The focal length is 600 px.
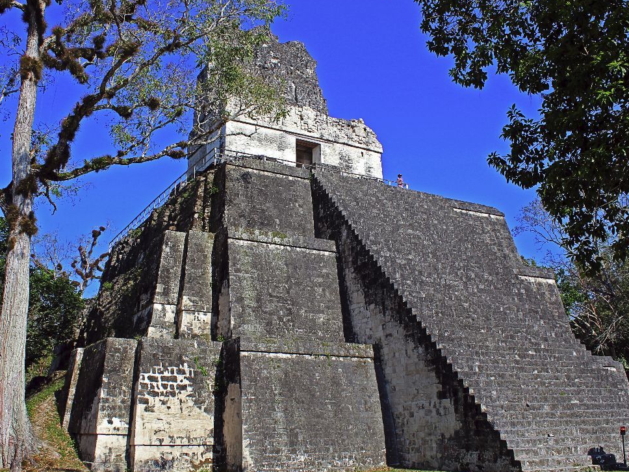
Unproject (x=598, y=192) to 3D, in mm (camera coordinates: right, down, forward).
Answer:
(2833, -432, 6105)

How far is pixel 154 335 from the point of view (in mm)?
12802

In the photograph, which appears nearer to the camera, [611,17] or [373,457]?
[611,17]

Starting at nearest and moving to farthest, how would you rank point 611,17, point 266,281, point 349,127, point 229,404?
point 611,17
point 229,404
point 266,281
point 349,127

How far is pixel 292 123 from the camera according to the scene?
1903 cm

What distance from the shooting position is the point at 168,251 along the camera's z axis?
13.7m

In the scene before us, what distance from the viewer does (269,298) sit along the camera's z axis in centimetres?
1282

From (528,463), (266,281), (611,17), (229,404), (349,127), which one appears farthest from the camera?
(349,127)

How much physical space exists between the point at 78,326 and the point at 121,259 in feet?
8.15

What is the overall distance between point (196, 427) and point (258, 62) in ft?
41.8

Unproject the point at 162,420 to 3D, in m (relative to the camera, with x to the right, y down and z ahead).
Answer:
(-2.74, 3.33, 10.80)

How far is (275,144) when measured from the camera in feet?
60.5

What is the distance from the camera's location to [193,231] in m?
14.1

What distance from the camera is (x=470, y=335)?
38.8 feet

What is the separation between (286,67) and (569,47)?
50.6 feet

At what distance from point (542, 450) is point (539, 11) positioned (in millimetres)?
6523

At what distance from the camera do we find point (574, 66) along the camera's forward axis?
230 inches

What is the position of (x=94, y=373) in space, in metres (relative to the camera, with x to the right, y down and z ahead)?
(-4.25, 2.65, 11.51)

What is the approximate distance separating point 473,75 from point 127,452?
28.0 ft

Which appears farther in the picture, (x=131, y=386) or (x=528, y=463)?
(x=131, y=386)

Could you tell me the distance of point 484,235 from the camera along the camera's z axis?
16.9 meters

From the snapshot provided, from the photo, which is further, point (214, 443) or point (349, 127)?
point (349, 127)

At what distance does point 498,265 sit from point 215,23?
9051 mm
